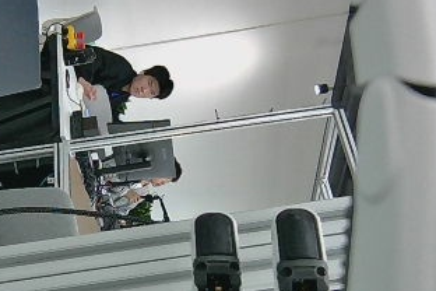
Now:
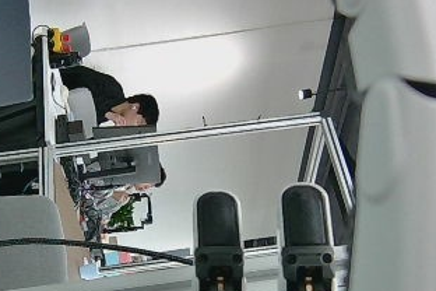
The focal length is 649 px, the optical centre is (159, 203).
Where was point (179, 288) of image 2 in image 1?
[164, 242]
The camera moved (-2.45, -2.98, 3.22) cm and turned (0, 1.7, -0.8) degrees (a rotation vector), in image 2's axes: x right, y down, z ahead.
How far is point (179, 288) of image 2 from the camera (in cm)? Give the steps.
Same point in image 1: (164, 242)
Lens distortion: small
With the camera's turn undone = (164, 242) rotated by (0, -1.7, 0.8) degrees = (144, 242)
Disparity in y = 242 - 288 = -46 px
Pixels from centre = 242 - 203 = 39 px
Depth = (focal length · move down - pixels from centre · move ahead) / disparity = (649 · (-2.98) - 39 · 3.22) / (-46) = (-1934.02 - 125.58) / (-46) = -2059.6 / (-46) = 44.8 cm
